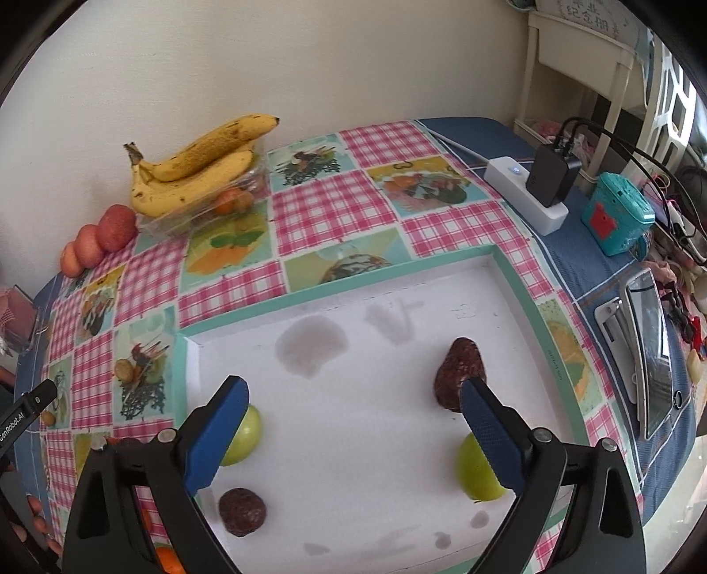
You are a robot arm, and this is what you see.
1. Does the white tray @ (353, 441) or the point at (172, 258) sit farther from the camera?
the point at (172, 258)
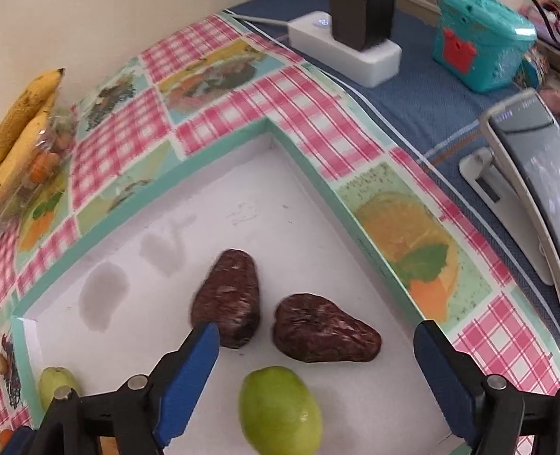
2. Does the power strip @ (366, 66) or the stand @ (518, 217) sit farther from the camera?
the power strip
